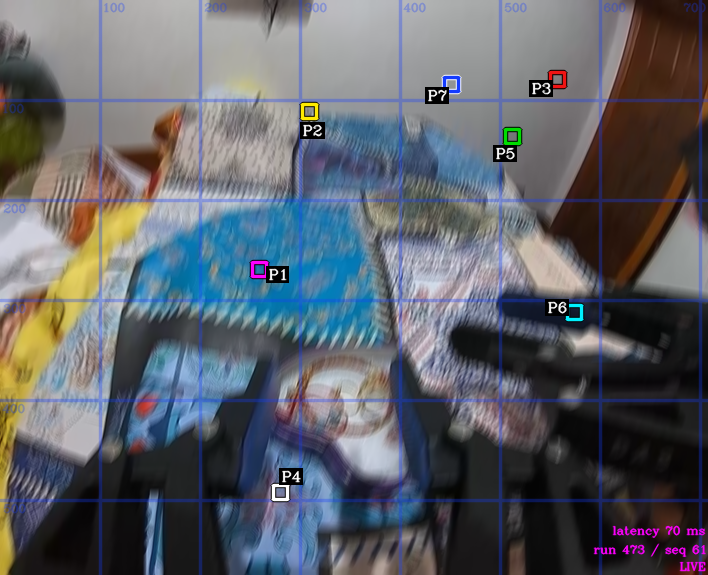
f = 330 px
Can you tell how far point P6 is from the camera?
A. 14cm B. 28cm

A

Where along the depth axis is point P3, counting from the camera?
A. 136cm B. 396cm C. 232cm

A

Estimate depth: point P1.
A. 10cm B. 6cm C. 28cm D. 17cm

C

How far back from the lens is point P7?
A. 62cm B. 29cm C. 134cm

C

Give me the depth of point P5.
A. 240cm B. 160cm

B

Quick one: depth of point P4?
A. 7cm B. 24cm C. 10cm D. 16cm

D

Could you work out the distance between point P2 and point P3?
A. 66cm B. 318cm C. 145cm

C

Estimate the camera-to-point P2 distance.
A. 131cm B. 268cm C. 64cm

A

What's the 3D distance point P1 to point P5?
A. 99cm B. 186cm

B

